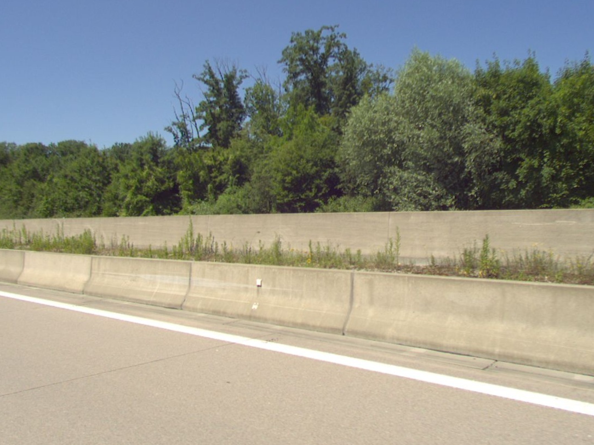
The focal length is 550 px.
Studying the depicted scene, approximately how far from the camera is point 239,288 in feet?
29.0

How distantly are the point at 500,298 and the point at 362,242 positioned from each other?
408 centimetres

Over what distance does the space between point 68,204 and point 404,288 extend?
209 ft

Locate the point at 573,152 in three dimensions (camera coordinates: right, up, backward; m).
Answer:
(14.09, 3.45, -28.04)

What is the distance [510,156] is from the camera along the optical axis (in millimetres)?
28428

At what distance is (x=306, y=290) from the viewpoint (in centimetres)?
792

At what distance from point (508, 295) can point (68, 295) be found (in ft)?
31.3

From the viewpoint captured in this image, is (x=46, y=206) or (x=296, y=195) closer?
(x=296, y=195)

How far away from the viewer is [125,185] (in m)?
54.4

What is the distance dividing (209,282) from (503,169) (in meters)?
23.5

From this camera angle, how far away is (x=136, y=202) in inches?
2003

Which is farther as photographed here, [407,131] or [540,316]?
[407,131]

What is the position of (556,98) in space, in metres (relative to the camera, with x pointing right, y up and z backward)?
(13.46, 6.28, -28.56)

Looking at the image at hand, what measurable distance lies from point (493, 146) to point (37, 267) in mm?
22760

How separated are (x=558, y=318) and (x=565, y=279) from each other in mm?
1334

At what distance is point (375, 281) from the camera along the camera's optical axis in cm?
718

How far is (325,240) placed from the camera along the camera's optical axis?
1062 cm

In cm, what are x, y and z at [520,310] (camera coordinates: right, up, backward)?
(244, -93, -600)

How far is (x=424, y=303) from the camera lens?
668cm

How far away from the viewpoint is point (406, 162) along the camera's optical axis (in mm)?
30707

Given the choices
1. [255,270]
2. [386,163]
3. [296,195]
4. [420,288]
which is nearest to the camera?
[420,288]

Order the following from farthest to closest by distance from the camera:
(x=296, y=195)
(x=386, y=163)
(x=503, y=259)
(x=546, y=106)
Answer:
(x=296, y=195)
(x=386, y=163)
(x=546, y=106)
(x=503, y=259)

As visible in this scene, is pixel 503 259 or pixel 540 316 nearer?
pixel 540 316
